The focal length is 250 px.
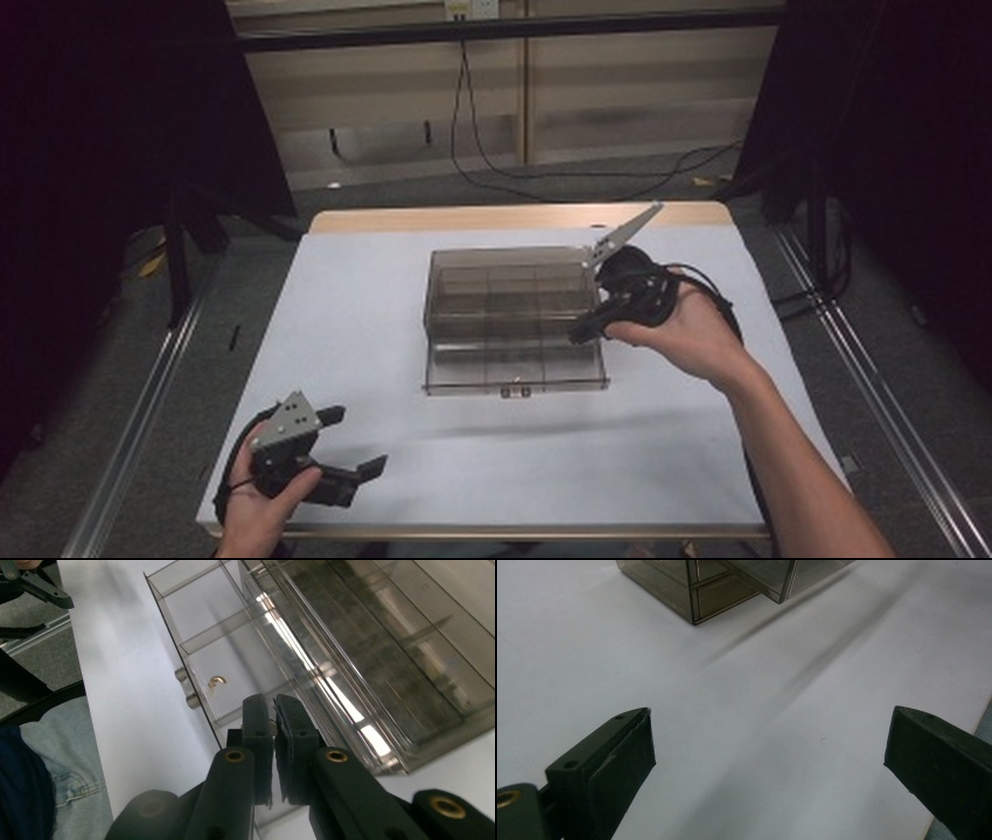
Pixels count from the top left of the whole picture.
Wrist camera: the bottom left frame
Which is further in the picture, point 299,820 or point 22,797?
point 22,797

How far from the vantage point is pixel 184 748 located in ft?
0.85

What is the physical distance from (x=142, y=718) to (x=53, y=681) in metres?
1.14

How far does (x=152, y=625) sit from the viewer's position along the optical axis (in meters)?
0.32

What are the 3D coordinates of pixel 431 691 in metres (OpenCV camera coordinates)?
(0.106, -0.005, 0.145)

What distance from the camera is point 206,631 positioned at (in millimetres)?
302

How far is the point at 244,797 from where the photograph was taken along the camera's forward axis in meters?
0.06

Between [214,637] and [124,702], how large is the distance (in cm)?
12.7

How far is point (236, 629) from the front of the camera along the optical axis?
0.30 meters

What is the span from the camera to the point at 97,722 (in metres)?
0.28

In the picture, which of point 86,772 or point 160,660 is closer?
point 160,660

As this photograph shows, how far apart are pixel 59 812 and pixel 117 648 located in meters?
0.23

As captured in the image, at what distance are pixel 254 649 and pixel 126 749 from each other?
176mm

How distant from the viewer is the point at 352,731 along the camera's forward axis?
0.588 feet

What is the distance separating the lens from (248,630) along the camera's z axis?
0.966 ft

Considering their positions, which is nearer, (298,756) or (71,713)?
(298,756)

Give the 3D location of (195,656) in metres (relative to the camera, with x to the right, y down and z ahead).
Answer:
(-0.059, -0.050, 0.293)
